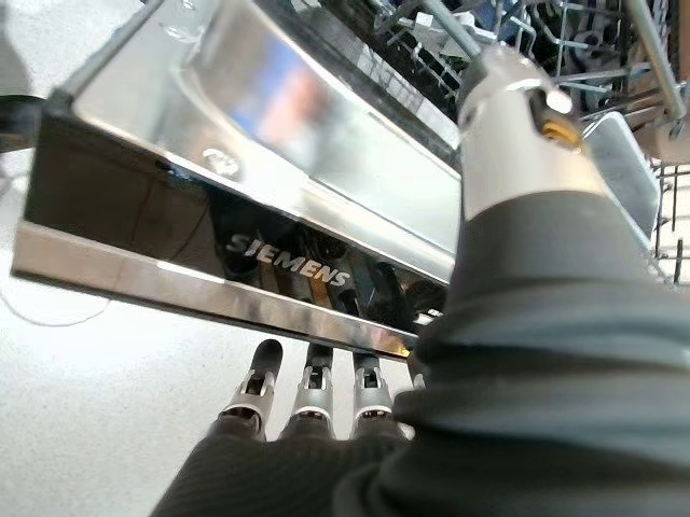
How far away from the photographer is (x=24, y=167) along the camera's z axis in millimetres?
381
